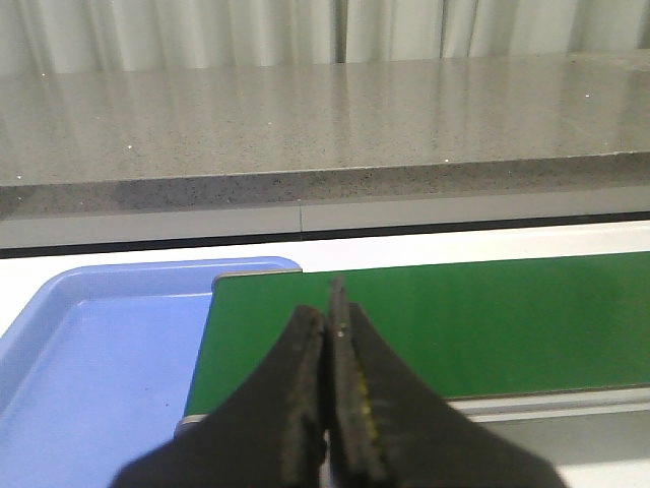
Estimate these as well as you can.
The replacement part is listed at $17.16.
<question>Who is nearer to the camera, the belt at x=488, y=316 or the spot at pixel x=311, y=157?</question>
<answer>belt at x=488, y=316</answer>
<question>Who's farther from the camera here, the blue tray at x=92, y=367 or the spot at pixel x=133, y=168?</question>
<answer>spot at pixel x=133, y=168</answer>
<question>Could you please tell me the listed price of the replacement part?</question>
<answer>It is $17.16.</answer>
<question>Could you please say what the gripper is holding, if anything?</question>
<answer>The gripper doesn't appear to be holding anything.</answer>
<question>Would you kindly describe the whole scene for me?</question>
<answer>A flat green surface with metallic edging lies beside a shallow blue tray on a pale surface. Behind them is a speckled, glossy countertop with light panels at its back. A dark, blurry gripper reaches in from the bottom of the view.</answer>
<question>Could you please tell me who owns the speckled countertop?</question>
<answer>I'm afraid the photo can't tell me who owns it.</answer>
